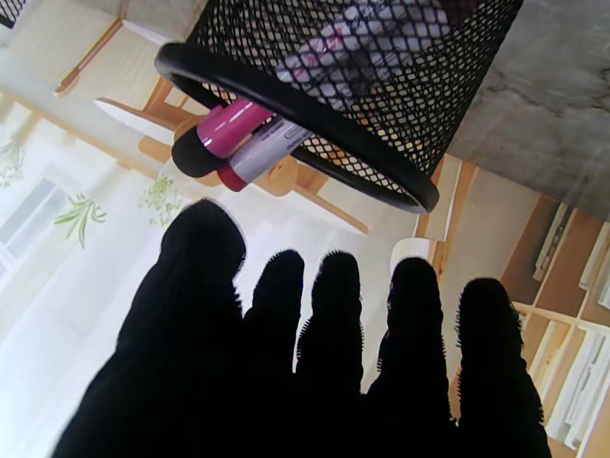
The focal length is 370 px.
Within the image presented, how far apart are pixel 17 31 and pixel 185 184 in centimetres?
42.0

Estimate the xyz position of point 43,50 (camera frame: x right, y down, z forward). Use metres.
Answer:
(-0.388, -0.266, 0.569)

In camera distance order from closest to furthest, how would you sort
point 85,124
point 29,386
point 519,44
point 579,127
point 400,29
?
1. point 400,29
2. point 519,44
3. point 579,127
4. point 29,386
5. point 85,124

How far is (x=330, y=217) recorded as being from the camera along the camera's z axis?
0.38 meters

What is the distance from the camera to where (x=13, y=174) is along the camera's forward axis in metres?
0.53

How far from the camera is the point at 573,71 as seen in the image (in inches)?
6.50

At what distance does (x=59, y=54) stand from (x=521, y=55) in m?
0.63

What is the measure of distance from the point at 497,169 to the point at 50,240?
1.659 feet

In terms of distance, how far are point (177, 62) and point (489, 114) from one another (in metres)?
0.23

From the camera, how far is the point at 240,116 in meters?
0.12

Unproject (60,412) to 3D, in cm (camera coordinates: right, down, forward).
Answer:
(-24.3, 18.3, 38.1)

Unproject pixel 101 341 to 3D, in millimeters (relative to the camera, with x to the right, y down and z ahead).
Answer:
(-208, 115, 392)

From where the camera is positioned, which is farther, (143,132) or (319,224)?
(143,132)

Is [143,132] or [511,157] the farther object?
[143,132]

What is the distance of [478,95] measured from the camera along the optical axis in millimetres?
231

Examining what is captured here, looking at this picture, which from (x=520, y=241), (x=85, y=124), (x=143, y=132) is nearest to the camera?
(x=520, y=241)

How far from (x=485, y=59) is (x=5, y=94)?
0.69m

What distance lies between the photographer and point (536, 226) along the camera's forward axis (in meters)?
0.34

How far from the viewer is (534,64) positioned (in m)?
0.17

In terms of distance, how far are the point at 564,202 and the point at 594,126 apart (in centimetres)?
16.0

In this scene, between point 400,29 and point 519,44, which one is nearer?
point 400,29

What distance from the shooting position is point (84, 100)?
53.2cm

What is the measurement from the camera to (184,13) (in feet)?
1.22
